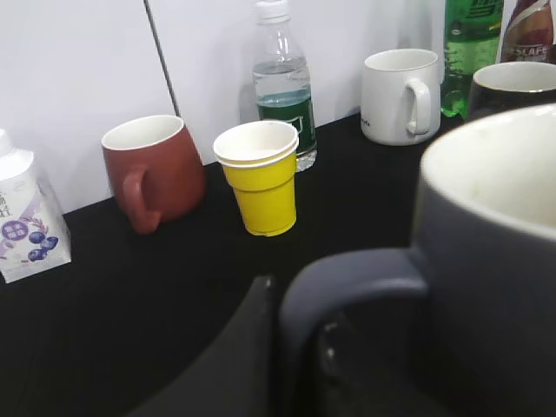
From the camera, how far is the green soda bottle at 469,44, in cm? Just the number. 47.5
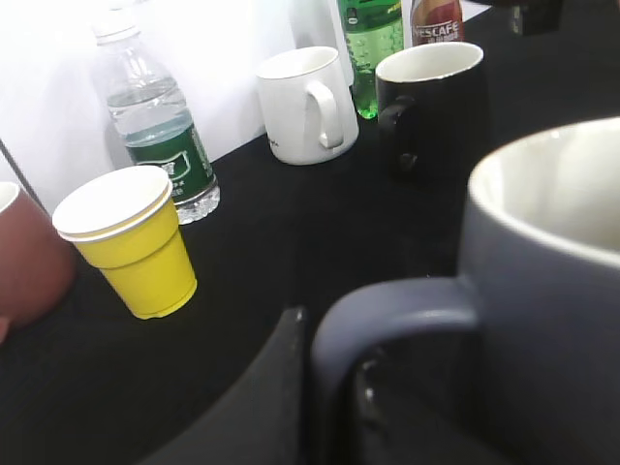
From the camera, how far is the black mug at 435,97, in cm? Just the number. 33.6
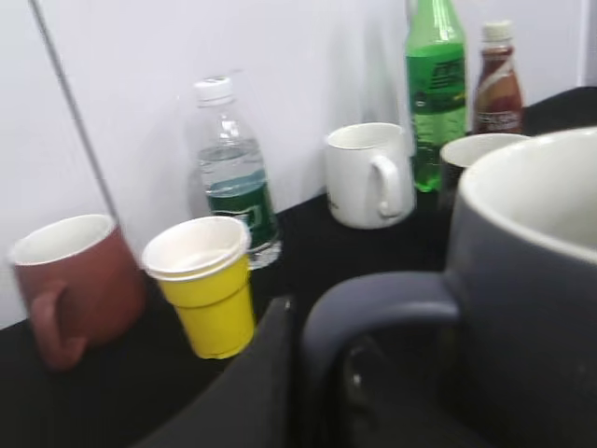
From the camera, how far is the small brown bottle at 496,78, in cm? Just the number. 51.7
